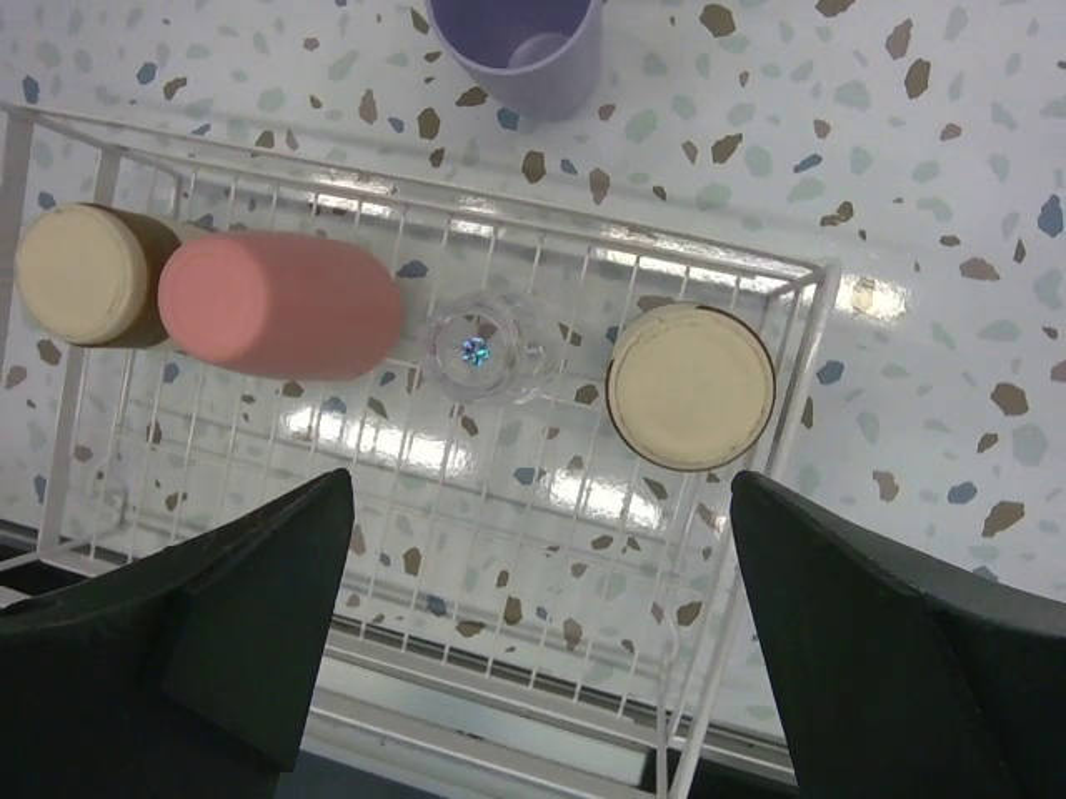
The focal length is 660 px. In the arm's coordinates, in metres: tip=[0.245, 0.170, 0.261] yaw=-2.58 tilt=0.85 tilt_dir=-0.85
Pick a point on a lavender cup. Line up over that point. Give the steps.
Lavender cup: pixel (523, 42)
Where the gripper would land: (618, 424)
Gap right in the picture ≈ -0.053 m
Gap up in the picture ≈ 0.222 m
Picture right, in the arm's axes = (cos(yaw), sin(yaw)) = (cos(-2.58), sin(-2.58)) = (-0.846, -0.533)
Picture up, in the arm's axes = (-sin(yaw), cos(yaw)) = (0.533, -0.846)
Move = gap right · picture right + gap up · picture up = -0.053 · (-0.846, -0.533) + 0.222 · (0.533, -0.846) = (0.163, -0.160) m
Target = tip + move = (0.245, 0.170) + (0.163, -0.160) = (0.408, 0.010) m
Length of the move = √(0.163² + (-0.160)²) = 0.228 m
Lined up before the move (within 0.02 m)? 0.228 ≥ 0.02, so no
